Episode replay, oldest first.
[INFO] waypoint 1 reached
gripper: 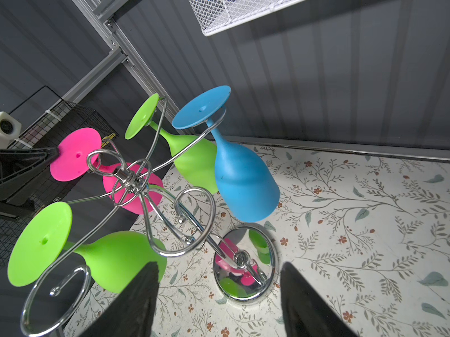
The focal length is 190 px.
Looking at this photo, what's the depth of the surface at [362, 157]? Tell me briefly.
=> Approximately 0.438m.
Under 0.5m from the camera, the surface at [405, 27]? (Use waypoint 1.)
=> Yes.
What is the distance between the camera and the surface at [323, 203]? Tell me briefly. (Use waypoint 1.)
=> Close to 0.421m.
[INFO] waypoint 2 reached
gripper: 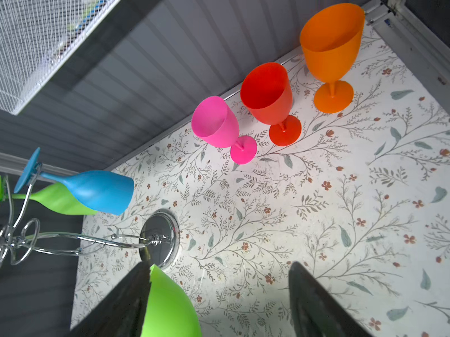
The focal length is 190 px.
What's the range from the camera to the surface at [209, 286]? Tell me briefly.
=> Roughly 0.445m from the viewpoint.
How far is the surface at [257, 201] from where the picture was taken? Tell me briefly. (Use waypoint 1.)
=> Depth: 0.256m.
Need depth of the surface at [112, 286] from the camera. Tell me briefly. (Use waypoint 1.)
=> Estimated at 0.244m.
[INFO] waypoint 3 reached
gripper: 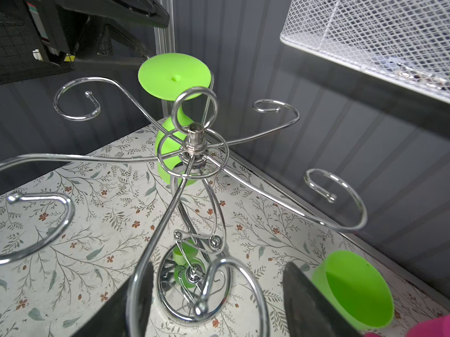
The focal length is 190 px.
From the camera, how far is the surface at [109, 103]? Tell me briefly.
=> About 0.573m from the camera.
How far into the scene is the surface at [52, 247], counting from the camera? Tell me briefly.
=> About 0.382m from the camera.
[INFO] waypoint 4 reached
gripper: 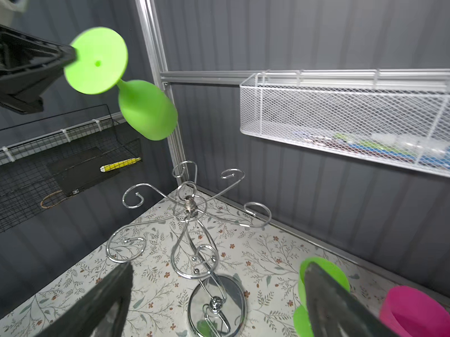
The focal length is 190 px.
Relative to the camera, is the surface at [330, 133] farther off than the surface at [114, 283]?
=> Yes.
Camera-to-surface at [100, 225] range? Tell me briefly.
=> It's roughly 0.699m from the lens.
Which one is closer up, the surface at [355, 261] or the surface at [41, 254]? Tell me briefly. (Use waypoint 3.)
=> The closer one is the surface at [355, 261].
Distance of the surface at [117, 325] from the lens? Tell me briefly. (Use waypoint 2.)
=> Close to 0.064m.
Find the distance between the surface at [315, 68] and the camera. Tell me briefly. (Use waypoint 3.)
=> Close to 0.386m.
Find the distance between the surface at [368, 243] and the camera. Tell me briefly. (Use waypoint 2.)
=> 0.330m.
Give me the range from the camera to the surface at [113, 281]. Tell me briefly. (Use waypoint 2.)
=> Close to 0.601m.
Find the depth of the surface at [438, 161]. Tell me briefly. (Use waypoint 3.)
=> Maybe 0.338m.
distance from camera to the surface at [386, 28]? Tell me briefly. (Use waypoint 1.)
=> Estimated at 0.289m.
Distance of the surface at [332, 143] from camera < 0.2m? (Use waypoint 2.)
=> No.
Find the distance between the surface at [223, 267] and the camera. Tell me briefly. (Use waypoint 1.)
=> 0.419m.
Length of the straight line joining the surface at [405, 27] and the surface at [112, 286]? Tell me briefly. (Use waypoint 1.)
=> 0.528m or so.
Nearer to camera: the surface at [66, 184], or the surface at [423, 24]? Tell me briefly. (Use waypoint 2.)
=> Looks like the surface at [66, 184].
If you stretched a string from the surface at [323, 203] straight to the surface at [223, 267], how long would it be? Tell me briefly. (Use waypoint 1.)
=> Around 0.255m.
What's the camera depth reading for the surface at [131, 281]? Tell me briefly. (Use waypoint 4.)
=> About 0.091m.
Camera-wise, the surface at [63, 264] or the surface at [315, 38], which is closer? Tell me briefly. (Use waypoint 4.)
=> The surface at [315, 38].
